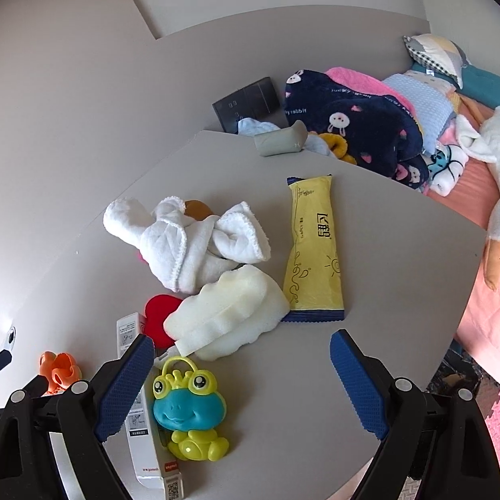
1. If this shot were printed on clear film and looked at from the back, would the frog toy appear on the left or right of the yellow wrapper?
right
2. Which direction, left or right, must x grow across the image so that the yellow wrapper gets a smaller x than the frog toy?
left
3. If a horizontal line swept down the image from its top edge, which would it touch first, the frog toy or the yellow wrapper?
the yellow wrapper
